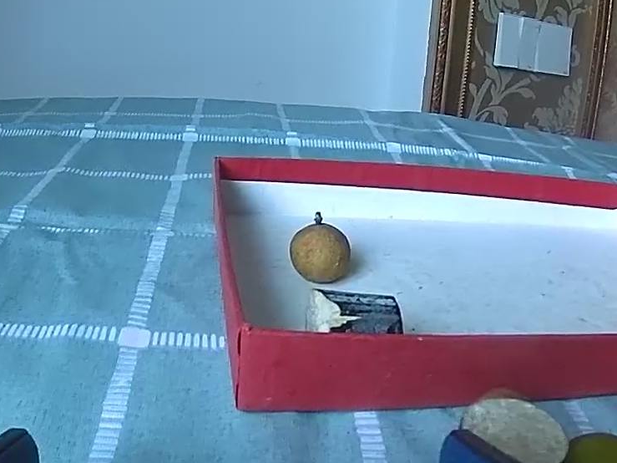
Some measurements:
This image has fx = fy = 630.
Operator: Ignoring the half of the frame that the green fruit @ (603, 454) is in, which half remains to look at, right or left?
(a) right
(b) left
Robot: b
Operator: Which edge of the image, left or right, should be trimmed inward to remove the brown fruit @ (321, 250) while keeping the green fruit @ (603, 454)?
(a) left
(b) right
Robot: a
Operator: Sweeping upward from the bottom border of the picture, would the green fruit @ (603, 454) be reached after the brown fruit @ (321, 250)?
(a) no
(b) yes
Robot: a
